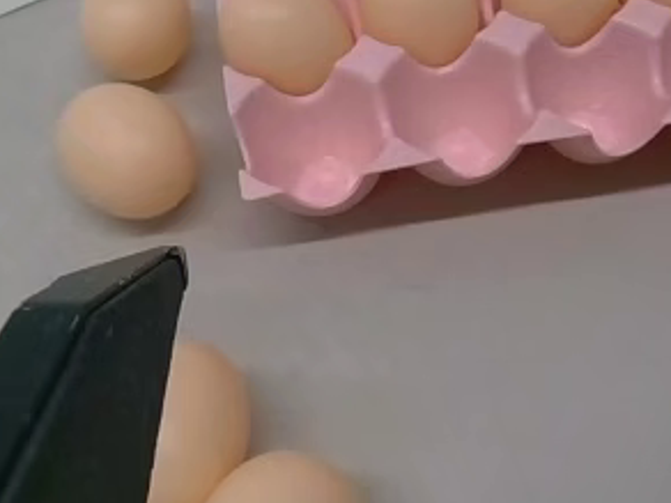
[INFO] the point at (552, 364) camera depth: 24.0cm
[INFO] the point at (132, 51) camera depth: 30.8cm
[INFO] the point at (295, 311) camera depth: 25.7cm
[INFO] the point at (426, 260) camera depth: 26.6cm
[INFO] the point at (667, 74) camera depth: 27.6cm
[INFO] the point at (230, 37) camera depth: 28.4cm
